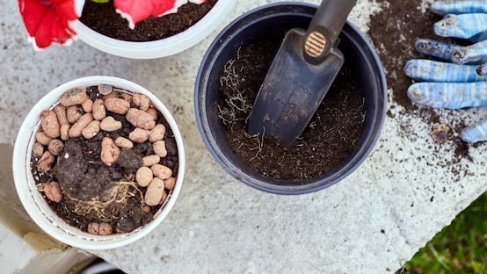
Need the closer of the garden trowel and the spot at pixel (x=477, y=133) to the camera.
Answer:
The garden trowel
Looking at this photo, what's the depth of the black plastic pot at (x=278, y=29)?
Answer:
87.6 cm
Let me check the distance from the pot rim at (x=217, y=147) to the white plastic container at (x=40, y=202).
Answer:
19.8 cm
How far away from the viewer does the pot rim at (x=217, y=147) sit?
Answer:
83.6 cm
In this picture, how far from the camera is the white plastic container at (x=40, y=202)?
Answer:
87.1 cm
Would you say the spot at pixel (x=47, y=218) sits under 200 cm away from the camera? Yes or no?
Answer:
Yes
